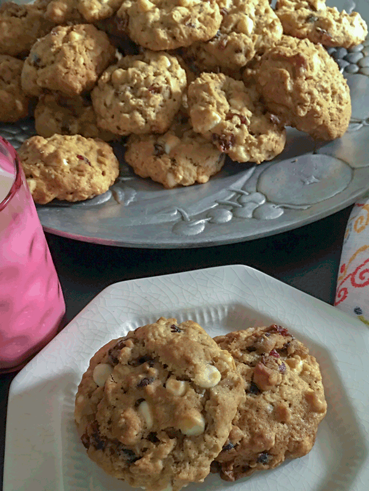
Input: How much distance separates the camera from the cookie at <271, 401>? No need to be exact.
Output: 31 cm.
Input: Can you tell how far the spot at pixel <3, 210> is from the camera? No need to be exact.
Output: 30 cm.
Input: Say whether the spot at pixel <19, 318> is located less than 68 cm from the camera that shot this.
Output: Yes.
Input: Report the depth value at the spot at pixel <333, 406>. No need to be exact.
Output: 33 cm.
Input: What's the depth of the spot at pixel <253, 305> in this frame? No need to be exact.
Output: 36 cm.
